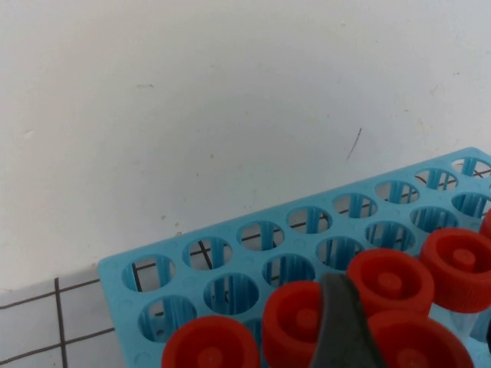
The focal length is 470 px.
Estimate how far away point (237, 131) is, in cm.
31.1
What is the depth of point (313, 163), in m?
0.35
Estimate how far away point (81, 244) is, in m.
0.32
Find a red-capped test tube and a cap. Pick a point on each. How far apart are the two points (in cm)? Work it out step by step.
Red-capped test tube: at (456, 254), depth ≈ 16.8 cm
Cap: at (212, 341), depth ≈ 14.2 cm
Offset in the image plane ≈ 8.8 cm
Depth offset = 16.8 − 14.2 = 2.6 cm
Total distance = √(offset in the image plane² + depth offset²) = √(8.8² + 2.6²) = 9.2 cm
